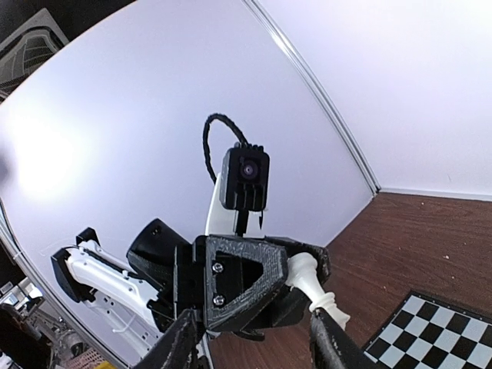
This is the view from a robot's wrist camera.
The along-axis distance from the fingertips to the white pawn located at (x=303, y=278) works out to 2 centimeters.
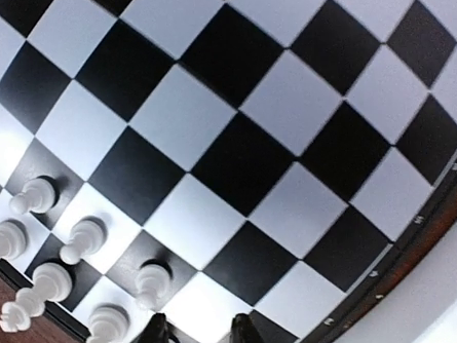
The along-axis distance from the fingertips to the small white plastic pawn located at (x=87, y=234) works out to 5 centimeters.
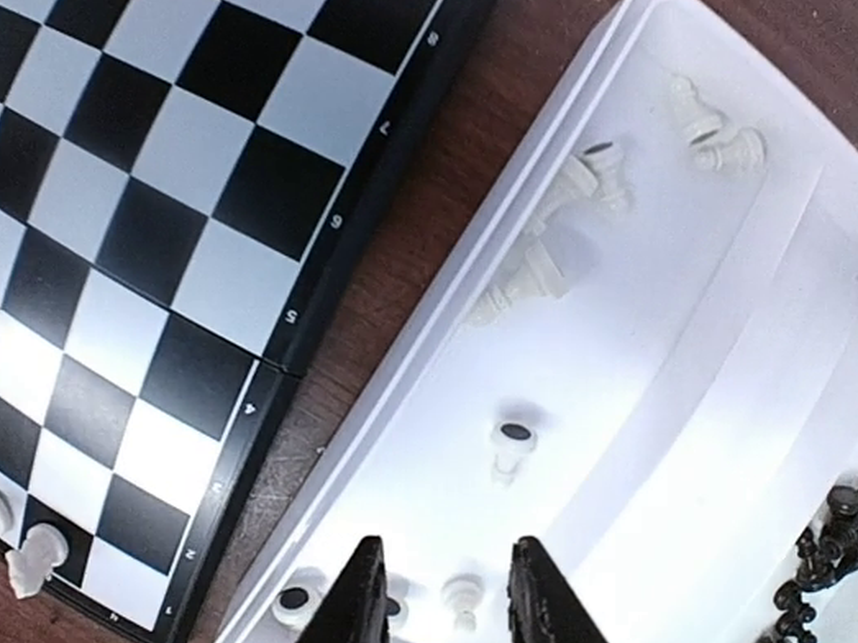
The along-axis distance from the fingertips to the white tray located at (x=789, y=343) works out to 10 centimeters.
